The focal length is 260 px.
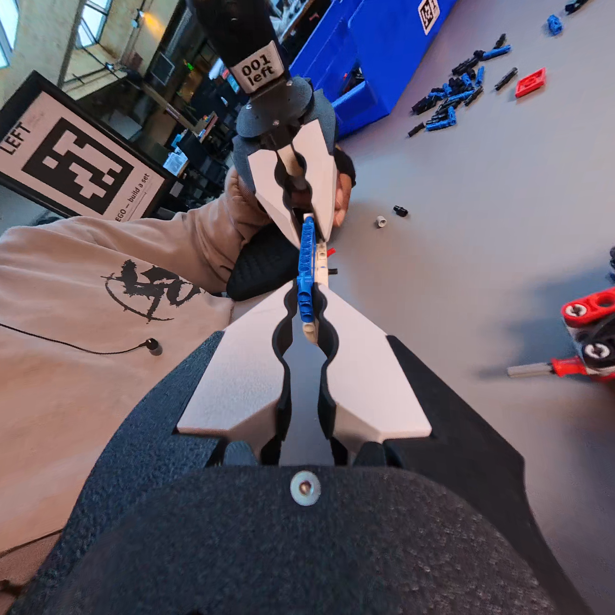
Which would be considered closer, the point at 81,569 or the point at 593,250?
the point at 81,569

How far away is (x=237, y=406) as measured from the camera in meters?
0.069

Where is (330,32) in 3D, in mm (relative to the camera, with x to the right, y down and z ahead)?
(40, -487, 456)

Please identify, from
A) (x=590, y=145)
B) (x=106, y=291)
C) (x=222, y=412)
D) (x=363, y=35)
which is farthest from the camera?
(x=106, y=291)

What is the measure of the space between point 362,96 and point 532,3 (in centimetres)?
16.2

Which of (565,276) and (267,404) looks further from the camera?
(565,276)

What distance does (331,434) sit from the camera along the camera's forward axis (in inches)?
3.03

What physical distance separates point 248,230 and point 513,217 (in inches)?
12.97

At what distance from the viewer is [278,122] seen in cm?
21.6

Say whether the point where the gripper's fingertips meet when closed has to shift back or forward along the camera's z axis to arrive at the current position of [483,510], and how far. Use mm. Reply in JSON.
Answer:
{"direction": "back", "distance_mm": 103}

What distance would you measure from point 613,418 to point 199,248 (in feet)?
1.572

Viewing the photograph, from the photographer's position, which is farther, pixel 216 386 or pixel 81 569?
pixel 216 386

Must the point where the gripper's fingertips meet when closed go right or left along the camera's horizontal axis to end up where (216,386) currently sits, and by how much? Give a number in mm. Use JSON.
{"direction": "left", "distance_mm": 26}

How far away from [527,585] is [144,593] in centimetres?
5.7

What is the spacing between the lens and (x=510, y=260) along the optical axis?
0.146 meters

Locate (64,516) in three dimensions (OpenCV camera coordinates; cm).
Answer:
(-18.3, 15.7, 19.4)

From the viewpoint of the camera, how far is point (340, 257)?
10.29 inches

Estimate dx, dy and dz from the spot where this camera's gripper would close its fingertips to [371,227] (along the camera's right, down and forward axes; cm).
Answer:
(6.1, -6.2, 9.6)

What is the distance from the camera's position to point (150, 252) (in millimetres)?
398

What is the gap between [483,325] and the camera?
14.0 cm

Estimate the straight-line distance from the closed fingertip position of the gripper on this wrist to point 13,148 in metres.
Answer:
0.781

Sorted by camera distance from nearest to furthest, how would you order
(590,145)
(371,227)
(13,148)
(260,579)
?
(260,579) < (590,145) < (371,227) < (13,148)

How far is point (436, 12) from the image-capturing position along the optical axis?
331 mm

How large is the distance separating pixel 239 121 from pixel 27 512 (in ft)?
1.142

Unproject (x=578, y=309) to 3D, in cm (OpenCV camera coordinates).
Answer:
(10.1, 0.1, 9.6)

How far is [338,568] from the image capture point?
1.59 inches

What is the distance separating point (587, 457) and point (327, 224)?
17.1cm
